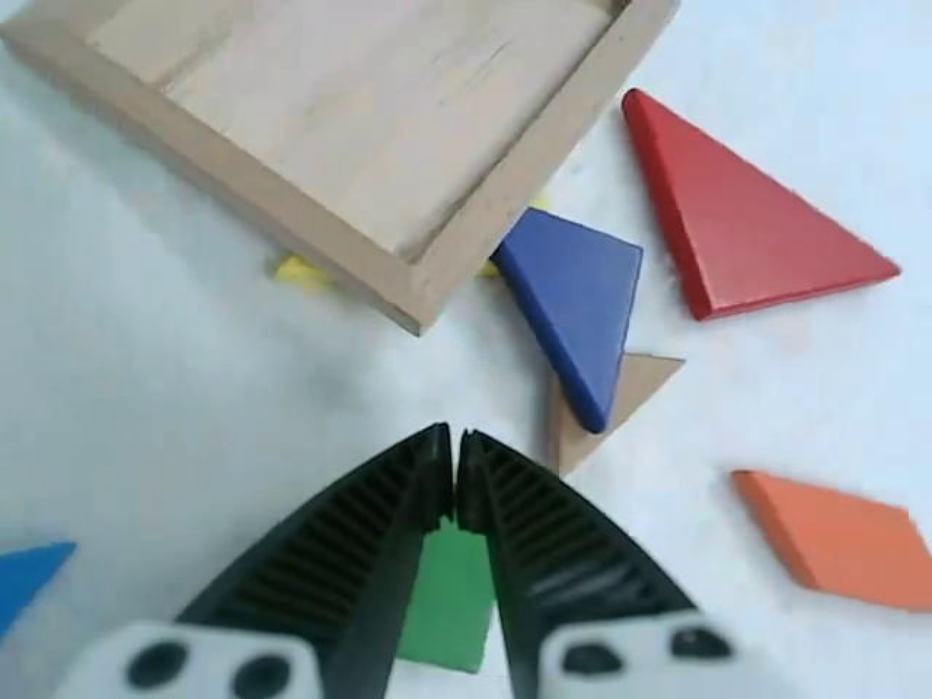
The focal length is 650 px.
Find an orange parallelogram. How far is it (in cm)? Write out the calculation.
Pixel: (838, 540)
Edge pixels: (818, 590), (843, 493)
Size in the image = √((843 − 818)² + (590 − 493)²) = 100 px
True size ≈ 2.6 cm
Depth = focal length × true size ÷ size in the image = 650 × 2.6 ÷ 100 = 16.9 cm
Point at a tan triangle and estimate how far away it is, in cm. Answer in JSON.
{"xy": [619, 398], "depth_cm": 16.0}
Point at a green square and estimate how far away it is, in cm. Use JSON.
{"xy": [453, 600], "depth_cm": 13.8}
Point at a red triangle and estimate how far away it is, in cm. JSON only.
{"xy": [743, 211], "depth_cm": 18.1}
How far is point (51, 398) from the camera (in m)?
0.14
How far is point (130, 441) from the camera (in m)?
0.14
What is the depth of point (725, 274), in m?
0.17
